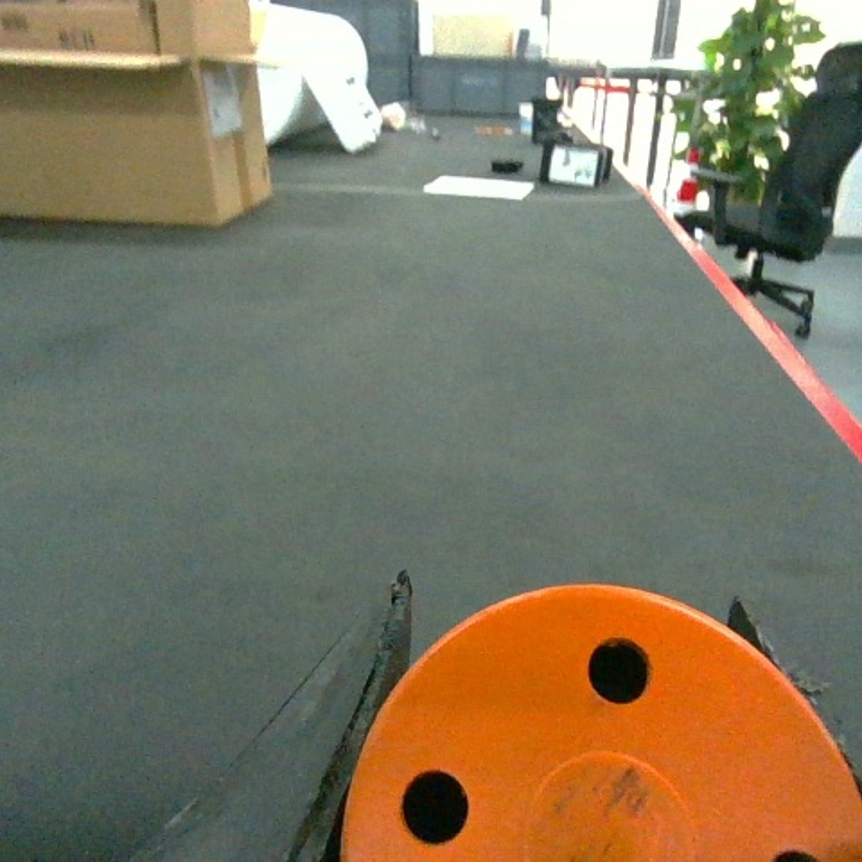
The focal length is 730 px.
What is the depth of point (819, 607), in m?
0.438
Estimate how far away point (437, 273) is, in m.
1.007
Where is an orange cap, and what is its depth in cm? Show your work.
Location: (606, 737)
Endpoints: (374, 722), (823, 722)
Size in the image = 823 - 374 = 449 px
Real size: about 4.1 cm
Distance from the camera = focal length * real size / size in the image = 730 * 4.1 / 449 = 6.7 cm
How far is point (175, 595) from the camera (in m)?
0.429
